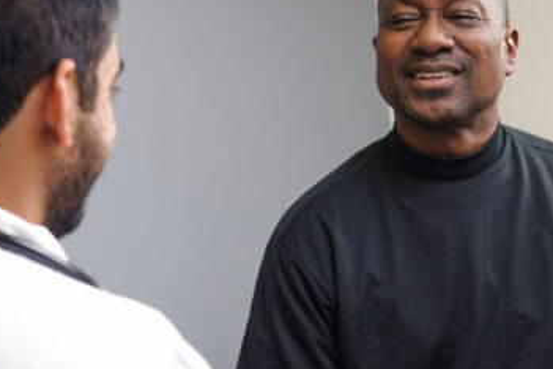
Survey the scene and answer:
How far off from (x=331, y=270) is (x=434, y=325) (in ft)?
0.56

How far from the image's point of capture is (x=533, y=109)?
2.50 m

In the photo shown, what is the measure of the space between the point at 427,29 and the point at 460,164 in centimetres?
22

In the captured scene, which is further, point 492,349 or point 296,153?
point 296,153

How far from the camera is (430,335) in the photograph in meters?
1.47

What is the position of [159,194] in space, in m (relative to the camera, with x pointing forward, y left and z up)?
(2.30, 0.27, -0.02)

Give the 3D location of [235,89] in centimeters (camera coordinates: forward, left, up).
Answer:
(245, 10, 24)

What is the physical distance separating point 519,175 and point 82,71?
929mm

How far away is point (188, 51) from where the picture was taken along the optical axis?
237cm

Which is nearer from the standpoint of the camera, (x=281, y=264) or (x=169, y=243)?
(x=281, y=264)

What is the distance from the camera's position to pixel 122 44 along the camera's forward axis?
89.1 inches

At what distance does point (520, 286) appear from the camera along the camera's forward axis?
4.89 feet

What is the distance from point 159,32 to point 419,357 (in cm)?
116

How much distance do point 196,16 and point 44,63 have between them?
5.29ft

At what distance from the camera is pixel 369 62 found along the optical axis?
271 centimetres

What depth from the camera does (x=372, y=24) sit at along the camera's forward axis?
2702mm

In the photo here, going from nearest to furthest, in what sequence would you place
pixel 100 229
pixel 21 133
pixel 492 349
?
pixel 21 133
pixel 492 349
pixel 100 229

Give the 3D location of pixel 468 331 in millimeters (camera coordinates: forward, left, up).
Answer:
(1469, -283, -217)

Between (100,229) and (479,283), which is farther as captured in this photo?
(100,229)

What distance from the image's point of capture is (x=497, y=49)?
157 cm

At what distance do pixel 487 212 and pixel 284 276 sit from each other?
1.08ft

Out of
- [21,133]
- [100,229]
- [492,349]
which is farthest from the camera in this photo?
[100,229]

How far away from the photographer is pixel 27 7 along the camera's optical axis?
2.58 feet
